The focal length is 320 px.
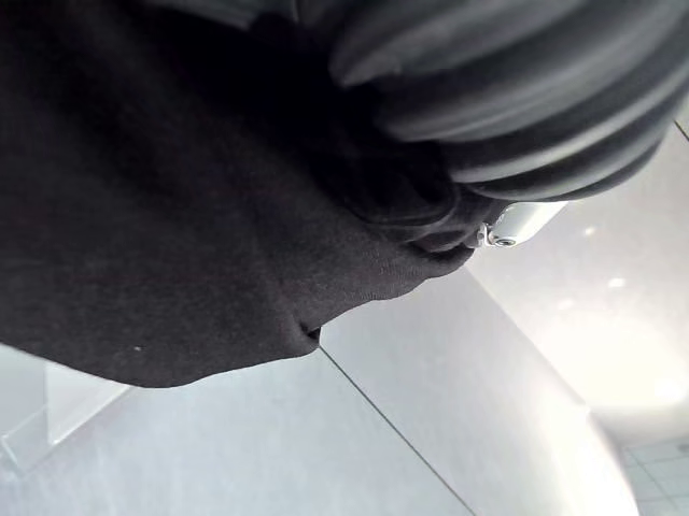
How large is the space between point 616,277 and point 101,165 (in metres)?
1.28

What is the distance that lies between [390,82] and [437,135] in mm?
13

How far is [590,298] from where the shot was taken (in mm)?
1079

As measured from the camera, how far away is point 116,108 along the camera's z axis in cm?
6.3

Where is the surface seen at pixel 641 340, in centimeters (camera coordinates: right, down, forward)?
(96.5, 24.0, 109.0)

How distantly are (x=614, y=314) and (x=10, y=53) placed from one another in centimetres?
138.8

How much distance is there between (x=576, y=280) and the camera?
41.83 inches

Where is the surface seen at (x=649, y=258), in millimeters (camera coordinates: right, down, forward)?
(857, -29, 940)

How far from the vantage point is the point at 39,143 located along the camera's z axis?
61 millimetres

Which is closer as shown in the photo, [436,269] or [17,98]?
[17,98]

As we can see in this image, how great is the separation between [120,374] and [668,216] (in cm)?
120.0

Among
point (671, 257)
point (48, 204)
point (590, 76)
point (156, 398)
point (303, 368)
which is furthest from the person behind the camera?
point (671, 257)

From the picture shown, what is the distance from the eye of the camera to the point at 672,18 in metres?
0.05

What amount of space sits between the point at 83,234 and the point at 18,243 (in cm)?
1.2

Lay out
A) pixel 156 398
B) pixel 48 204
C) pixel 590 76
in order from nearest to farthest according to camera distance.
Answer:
1. pixel 590 76
2. pixel 48 204
3. pixel 156 398

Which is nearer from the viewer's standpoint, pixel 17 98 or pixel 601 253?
pixel 17 98

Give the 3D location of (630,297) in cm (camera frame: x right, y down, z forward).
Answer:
(87.0, 9.0, 102.4)

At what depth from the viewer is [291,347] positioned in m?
0.09

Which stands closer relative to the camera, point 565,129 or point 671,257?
point 565,129

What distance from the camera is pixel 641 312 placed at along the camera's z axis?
1038 millimetres

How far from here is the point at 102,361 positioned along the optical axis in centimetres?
8.3

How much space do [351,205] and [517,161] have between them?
0.108 ft

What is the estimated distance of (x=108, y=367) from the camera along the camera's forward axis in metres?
0.08
